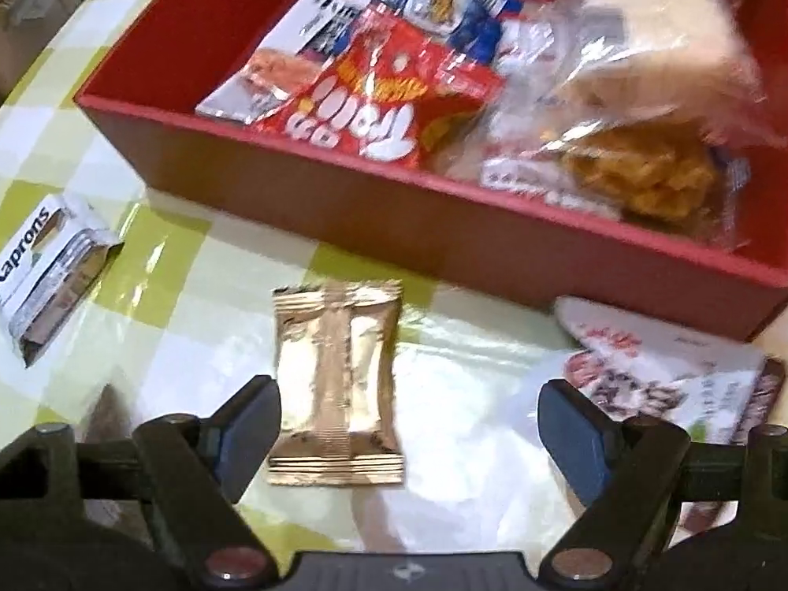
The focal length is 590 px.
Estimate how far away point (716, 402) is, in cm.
17.3
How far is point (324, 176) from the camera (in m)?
0.192
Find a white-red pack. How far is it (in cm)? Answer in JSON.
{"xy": [670, 375], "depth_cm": 18.1}
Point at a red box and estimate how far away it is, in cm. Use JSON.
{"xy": [403, 210], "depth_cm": 18.9}
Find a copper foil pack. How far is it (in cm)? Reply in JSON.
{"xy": [336, 383], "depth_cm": 21.3}
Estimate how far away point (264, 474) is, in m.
0.207
